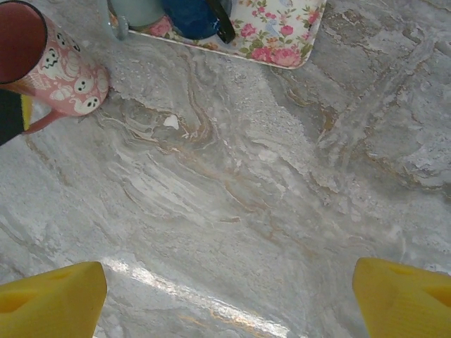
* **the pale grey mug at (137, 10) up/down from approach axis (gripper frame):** 0.106 m up
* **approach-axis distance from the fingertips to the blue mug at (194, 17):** 0.302 m
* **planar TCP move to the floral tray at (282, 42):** 0.072 m to the right / 0.069 m up
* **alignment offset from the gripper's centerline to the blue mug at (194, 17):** 0.038 m to the left / 0.096 m up
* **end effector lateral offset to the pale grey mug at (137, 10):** 0.112 m to the left
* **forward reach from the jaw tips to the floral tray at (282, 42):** 0.319 m
